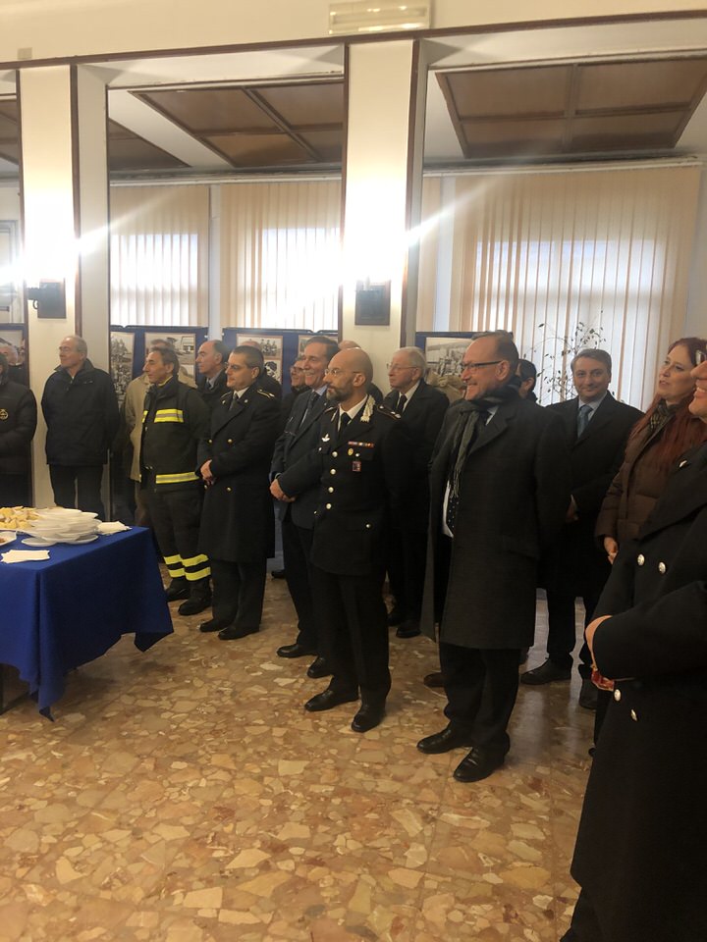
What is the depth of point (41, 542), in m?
3.660
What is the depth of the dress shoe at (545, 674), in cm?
412.2
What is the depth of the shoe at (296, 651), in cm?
434.8
